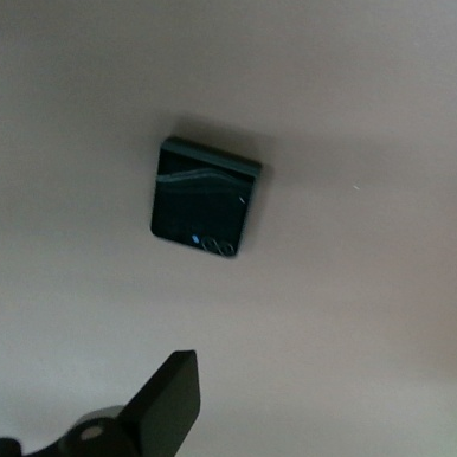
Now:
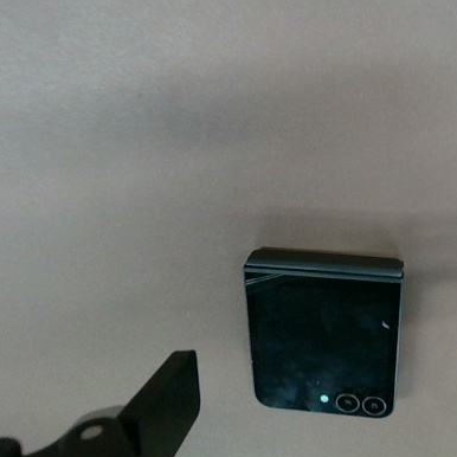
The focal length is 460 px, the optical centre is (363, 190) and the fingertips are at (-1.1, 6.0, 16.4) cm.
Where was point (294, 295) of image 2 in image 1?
[190, 170]
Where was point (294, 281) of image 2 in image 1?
[192, 161]
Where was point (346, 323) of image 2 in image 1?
[218, 193]
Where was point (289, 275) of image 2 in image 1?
[189, 156]
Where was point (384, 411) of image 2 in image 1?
[231, 254]
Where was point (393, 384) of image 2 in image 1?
[239, 238]
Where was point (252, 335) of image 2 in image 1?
[158, 189]
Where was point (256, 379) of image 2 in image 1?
[153, 216]
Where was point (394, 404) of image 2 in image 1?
[238, 251]
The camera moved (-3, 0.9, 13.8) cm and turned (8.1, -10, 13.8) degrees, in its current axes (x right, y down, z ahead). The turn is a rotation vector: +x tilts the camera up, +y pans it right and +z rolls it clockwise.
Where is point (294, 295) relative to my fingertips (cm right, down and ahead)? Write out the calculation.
Match in image 1: (190, 170)
Lens distortion: small
With the camera's turn undone = (190, 170) rotated by (-8.1, 10, -13.8) degrees = (283, 265)
Shift in y = 265 - 295 = -30 px
Pixels from centre = 265 - 190 = 75 px
Depth = (focal length * move down - pixels from centre * move ahead) / shift = (460 * 0.9 - 75 * 13.8) / (-30) = (414 - 1035) / (-30) = -621 / (-30) = 20.7 cm
Right of the camera = (x - centre x) * depth / focal length = (294 - 363) * 20.7 / 460 = -3.1 cm
Down from the camera = (y - centre y) * depth / focal length = (295 - 190) * 20.7 / 460 = 4.7 cm
From the fingertips = (right, down, depth) - fingertips = (-3.1, 4.7, 20.7) - (-1.1, 6.0, 16.4) = (-2.0, -1.3, 4.3) cm
Would the fingertips close on that exact spot? no
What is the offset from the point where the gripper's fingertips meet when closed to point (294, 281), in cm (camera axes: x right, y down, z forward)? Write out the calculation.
Match in image 1: (192, 161)
Lens distortion: small
With the camera's turn undone = (192, 161) rotated by (-8.1, 10, -13.8) degrees = (283, 256)
Shift in y = 256 - 281 = -25 px
Pixels from centre = 256 - 190 = 66 px
Depth = (focal length * move down - pixels from centre * move ahead) / shift = (460 * 0.9 - 66 * 13.8) / (-25) = (414 - 910.8) / (-25) = -496.8 / (-25) = 19.9 cm
Right of the camera = (x - centre x) * depth / focal length = (294 - 363) * 19.9 / 460 = -3.0 cm
Down from the camera = (y - centre y) * depth / focal length = (281 - 190) * 19.9 / 460 = 3.9 cm
From the fingertips = (right, down, depth) - fingertips = (-3.0, 3.9, 19.9) - (-1.1, 6.0, 16.4) = (-1.9, -2.1, 3.5) cm
Would the fingertips close on that exact spot? no
